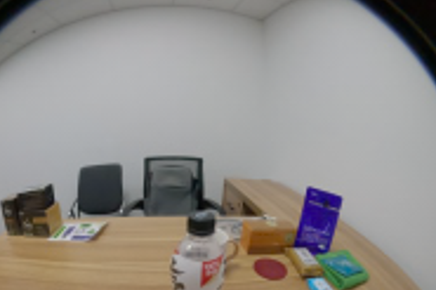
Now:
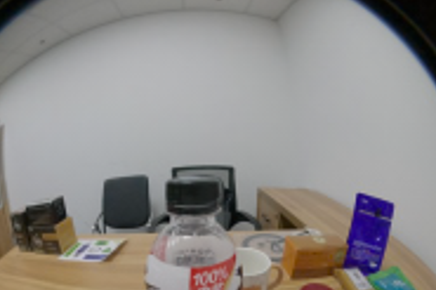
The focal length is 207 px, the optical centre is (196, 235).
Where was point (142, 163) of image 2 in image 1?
[115, 152]
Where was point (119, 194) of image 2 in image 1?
[93, 181]
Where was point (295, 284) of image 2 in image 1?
[250, 257]
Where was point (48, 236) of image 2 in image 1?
[38, 220]
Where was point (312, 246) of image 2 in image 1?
[264, 228]
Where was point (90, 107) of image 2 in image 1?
[71, 97]
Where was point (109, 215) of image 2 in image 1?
[83, 202]
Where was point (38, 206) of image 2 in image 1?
[31, 192]
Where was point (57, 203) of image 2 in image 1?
[48, 190]
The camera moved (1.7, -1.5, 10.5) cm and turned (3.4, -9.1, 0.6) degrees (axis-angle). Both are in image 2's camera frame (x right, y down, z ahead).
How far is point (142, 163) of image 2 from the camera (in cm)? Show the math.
In image 1: (115, 152)
Lens distortion: too large to triangulate
Estimated depth: about 158.8 cm
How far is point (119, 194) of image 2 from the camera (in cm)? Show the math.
In image 1: (93, 181)
Lens distortion: too large to triangulate
Estimated depth: about 144.4 cm
